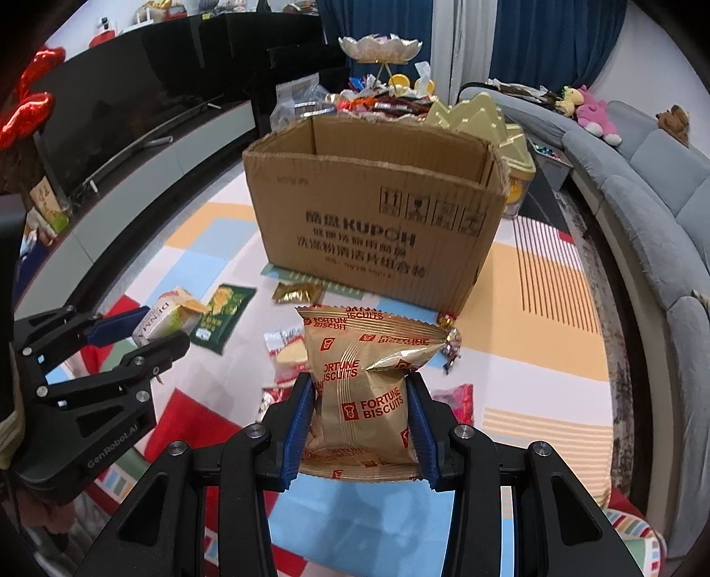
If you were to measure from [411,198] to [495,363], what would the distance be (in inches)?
7.01

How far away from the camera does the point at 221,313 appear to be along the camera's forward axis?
0.28 meters

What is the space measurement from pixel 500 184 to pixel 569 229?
1.28 meters

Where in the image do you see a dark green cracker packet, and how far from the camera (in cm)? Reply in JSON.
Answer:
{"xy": [224, 311], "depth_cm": 27.7}

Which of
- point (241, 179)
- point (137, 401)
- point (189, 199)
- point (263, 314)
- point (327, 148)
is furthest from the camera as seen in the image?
point (189, 199)

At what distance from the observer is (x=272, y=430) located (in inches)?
2.96

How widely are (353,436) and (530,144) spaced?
1.87 metres

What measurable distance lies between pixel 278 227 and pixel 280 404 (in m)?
0.21

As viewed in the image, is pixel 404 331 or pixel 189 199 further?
pixel 189 199

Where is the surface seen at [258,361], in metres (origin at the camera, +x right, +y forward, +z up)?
(-0.099, 0.253, -0.055)

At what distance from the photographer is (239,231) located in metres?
0.38

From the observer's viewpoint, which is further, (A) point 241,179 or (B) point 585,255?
(B) point 585,255

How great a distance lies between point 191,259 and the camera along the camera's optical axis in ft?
1.13

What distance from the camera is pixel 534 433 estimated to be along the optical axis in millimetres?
200

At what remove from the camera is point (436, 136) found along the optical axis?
25.9 cm

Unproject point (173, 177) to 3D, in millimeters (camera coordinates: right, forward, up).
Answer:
(-907, 1006, 628)

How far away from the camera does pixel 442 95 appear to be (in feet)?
5.92

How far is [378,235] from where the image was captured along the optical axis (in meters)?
0.23
